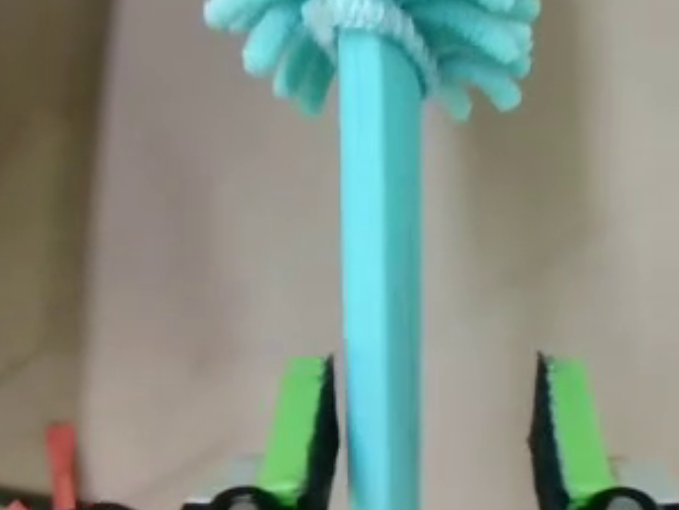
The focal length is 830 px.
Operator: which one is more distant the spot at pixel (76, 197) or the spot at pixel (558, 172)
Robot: The spot at pixel (76, 197)
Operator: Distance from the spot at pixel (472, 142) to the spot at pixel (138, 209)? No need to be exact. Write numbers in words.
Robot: Eight inches
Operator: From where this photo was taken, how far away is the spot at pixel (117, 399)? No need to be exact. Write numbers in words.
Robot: Eighteen inches
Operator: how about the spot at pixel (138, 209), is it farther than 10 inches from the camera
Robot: Yes
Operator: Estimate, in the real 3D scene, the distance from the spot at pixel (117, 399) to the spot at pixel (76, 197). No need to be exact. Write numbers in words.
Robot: Five inches
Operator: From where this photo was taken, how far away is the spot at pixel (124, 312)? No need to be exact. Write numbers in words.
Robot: Nineteen inches
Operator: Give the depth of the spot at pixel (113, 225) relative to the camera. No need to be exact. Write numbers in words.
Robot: Nineteen inches
